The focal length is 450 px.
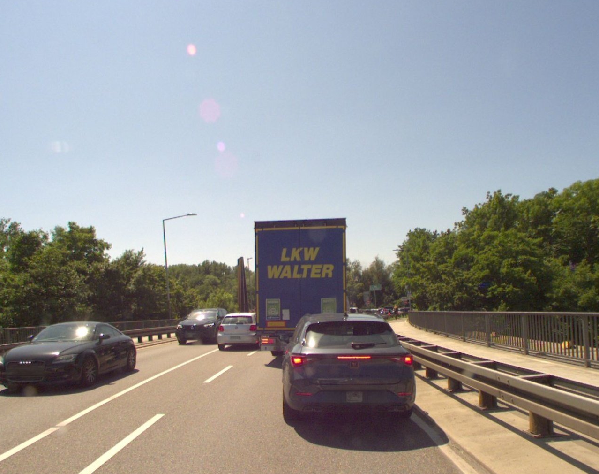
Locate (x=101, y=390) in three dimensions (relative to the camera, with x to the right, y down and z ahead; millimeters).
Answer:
(-3912, 2955, 8384)

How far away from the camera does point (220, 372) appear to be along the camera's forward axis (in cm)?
1078

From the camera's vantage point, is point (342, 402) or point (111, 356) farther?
point (111, 356)

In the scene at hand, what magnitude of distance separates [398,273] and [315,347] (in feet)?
197

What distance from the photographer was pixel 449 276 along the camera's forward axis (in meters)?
49.2

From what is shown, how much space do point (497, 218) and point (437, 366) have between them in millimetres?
61247

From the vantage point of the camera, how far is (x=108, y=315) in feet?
101

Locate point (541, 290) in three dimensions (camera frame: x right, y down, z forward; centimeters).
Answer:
(2616, 601, 5130)

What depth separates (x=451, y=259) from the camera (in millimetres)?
49920

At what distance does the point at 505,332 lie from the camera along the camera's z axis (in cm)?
1196

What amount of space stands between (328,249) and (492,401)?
7301 millimetres

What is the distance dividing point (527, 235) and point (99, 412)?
217 ft

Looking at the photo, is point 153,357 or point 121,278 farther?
point 121,278

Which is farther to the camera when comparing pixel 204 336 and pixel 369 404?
pixel 204 336

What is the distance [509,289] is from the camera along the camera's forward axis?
141 feet

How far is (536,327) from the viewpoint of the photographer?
10269 mm

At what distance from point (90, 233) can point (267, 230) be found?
27.0 meters

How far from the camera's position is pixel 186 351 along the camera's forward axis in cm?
1706

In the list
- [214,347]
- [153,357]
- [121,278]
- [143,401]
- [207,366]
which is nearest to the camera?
[143,401]

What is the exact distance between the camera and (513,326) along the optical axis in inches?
450

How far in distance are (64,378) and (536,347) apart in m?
10.2

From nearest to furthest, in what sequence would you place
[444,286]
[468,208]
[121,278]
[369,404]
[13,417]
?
[369,404], [13,417], [121,278], [444,286], [468,208]

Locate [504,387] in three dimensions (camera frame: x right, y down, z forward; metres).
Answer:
(2.21, 1.62, 4.91)
